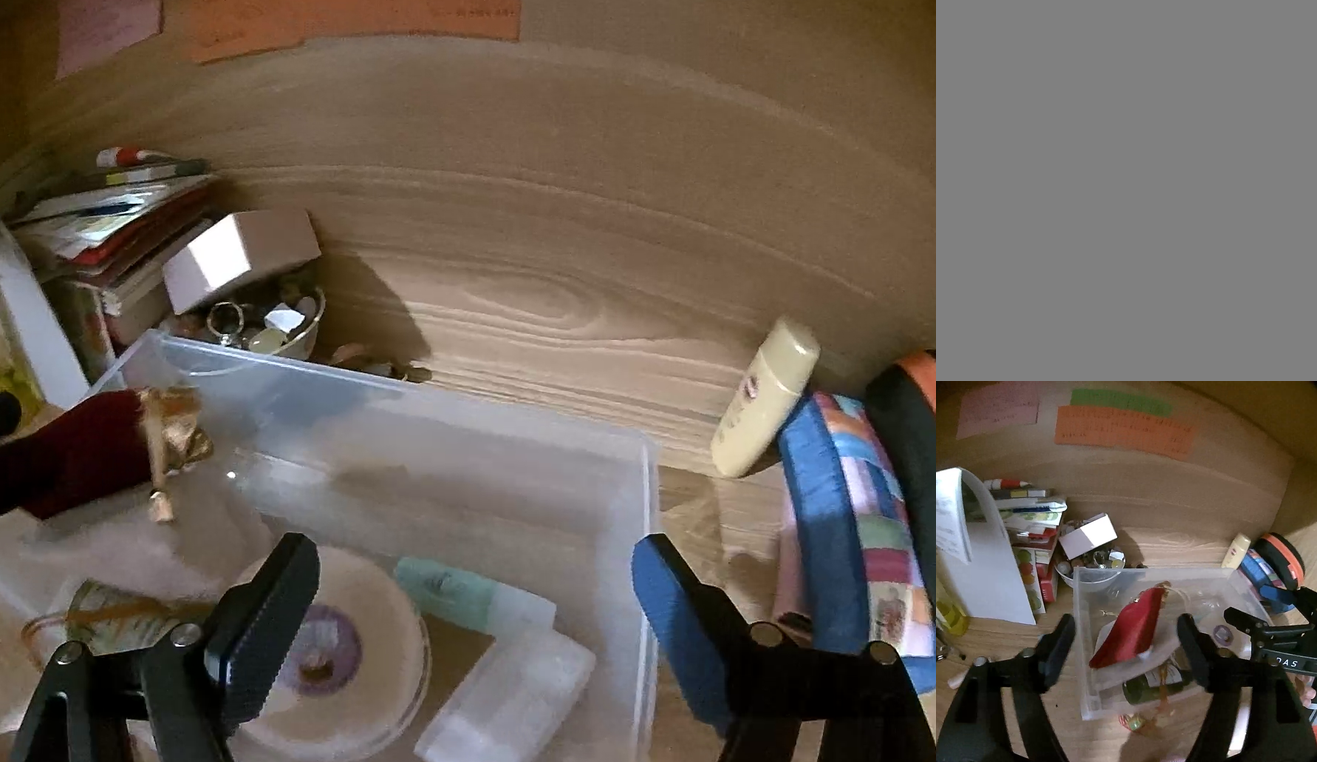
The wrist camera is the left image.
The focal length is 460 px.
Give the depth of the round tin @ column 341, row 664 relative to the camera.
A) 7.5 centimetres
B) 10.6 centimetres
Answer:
B)
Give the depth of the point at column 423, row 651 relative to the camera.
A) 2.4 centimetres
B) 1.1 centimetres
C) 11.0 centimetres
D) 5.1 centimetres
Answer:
C)
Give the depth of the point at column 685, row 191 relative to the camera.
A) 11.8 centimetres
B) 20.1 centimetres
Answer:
B)
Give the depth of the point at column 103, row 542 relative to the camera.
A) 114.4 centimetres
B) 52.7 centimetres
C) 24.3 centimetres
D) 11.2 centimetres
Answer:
D)
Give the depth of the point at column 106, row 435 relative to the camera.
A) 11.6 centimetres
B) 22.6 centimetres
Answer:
A)
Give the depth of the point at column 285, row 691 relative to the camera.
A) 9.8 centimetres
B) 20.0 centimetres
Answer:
A)
